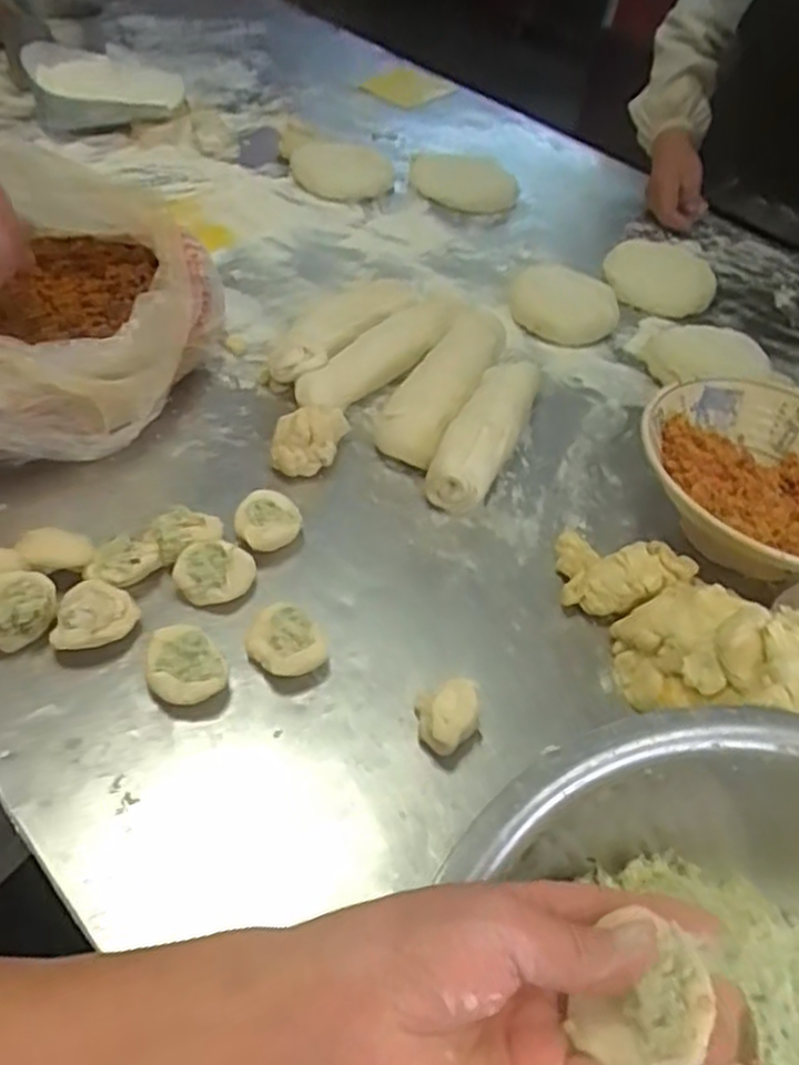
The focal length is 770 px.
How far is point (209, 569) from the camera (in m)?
0.532
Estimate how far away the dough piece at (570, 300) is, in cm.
82.8
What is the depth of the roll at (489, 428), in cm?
68.4
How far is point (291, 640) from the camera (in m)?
0.511
